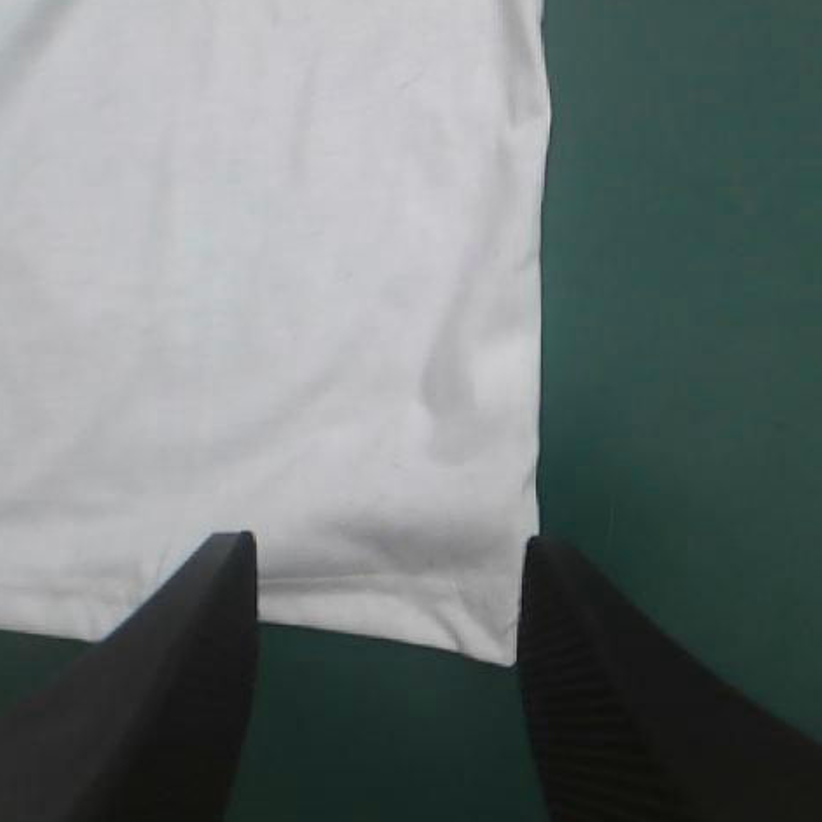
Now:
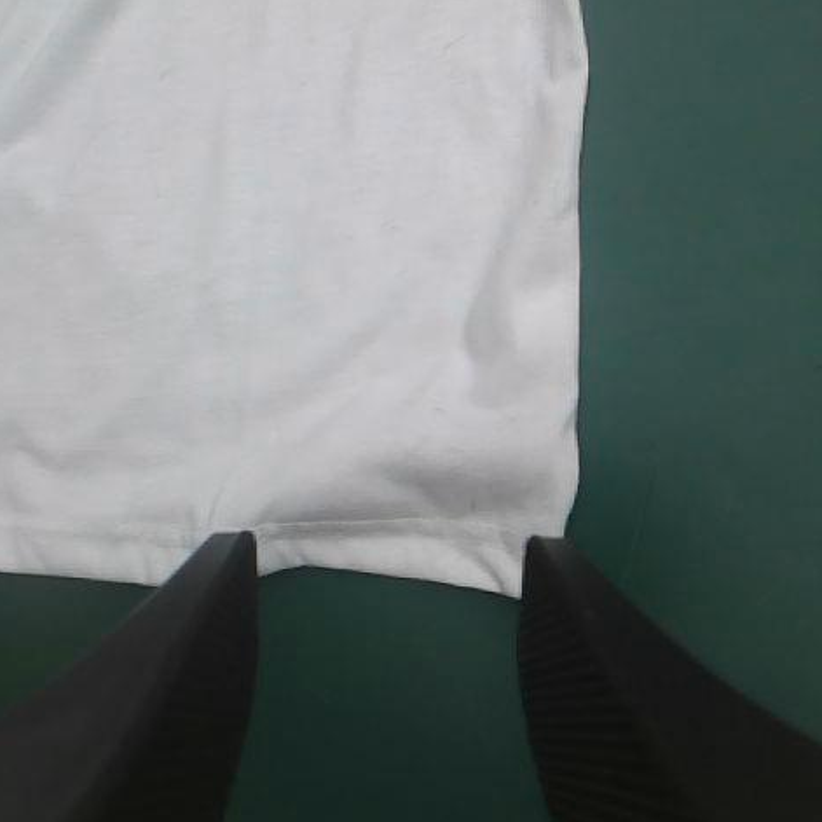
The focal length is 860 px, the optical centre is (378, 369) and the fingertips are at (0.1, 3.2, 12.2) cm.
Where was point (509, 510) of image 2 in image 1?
[467, 569]
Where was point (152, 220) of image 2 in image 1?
[93, 259]
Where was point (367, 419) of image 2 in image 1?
[321, 473]
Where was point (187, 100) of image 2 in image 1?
[130, 132]
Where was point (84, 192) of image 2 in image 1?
[20, 227]
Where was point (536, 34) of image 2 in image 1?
[497, 75]
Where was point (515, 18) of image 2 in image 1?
[476, 58]
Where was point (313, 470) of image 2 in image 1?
[265, 525]
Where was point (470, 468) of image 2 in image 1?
[428, 526]
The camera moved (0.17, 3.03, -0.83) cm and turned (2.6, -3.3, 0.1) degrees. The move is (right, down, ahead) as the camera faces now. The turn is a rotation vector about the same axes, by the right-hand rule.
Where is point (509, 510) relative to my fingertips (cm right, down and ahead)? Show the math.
Match in image 1: (467, 569)
Lens distortion: small
With the camera's turn undone = (467, 569) rotated by (-2.6, 3.3, -0.1) degrees = (519, 612)
Shift in y = 612 - 510 = 102 px
Pixels from centre = 612 - 369 = 243 px
Depth = (focal length · move down - pixels from centre · move ahead) / shift = (860 · 3.03 - 243 · (-0.83)) / 102 = (2605.8 - (-201.69)) / 102 = 2807.49 / 102 = 27.5 cm
Right of the camera = (x - centre x) · depth / focal length = (509 - 378) · 27.5 / 860 = 4.2 cm
Down from the camera = (y - centre y) · depth / focal length = (510 - 369) · 27.5 / 860 = 4.5 cm
Offset = (right, down, depth) - fingertips = (4.2, 4.5, 27.5) - (0.1, 3.2, 12.2) = (4.1, 1.3, 15.3) cm
If I closed now, would that point be between the fingertips? no
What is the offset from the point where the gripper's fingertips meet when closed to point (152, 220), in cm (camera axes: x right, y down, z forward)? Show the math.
Match in image 1: (93, 259)
Lens distortion: small
With the camera's turn undone = (93, 259) rotated by (-2.6, 3.3, -0.1) degrees = (148, 300)
Shift in y = 300 - 220 = 80 px
Pixels from centre = 300 - 369 = -69 px
Depth = (focal length · move down - pixels from centre · move ahead) / shift = (860 · 3.03 - (-69) · (-0.83)) / 80 = (2605.8 - 57.27) / 80 = 2548.53 / 80 = 31.9 cm
Right of the camera = (x - centre x) · depth / focal length = (152 - 378) · 31.9 / 860 = -8.4 cm
Down from the camera = (y - centre y) · depth / focal length = (220 - 369) · 31.9 / 860 = -5.5 cm
Offset = (right, down, depth) - fingertips = (-8.4, -5.5, 31.9) - (0.1, 3.2, 12.2) = (-8.5, -8.7, 19.7) cm
If I closed now, would that point be between the fingertips? no
